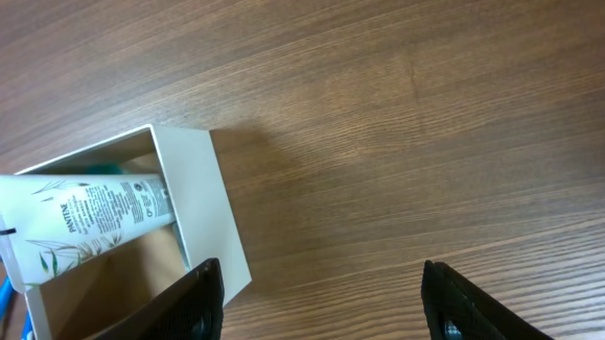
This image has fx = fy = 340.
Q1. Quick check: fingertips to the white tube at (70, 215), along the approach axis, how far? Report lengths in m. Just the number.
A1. 0.124

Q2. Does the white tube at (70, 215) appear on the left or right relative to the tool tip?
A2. left

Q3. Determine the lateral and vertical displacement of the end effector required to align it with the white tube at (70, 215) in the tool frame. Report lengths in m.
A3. 0.185 to the left; 0.068 down

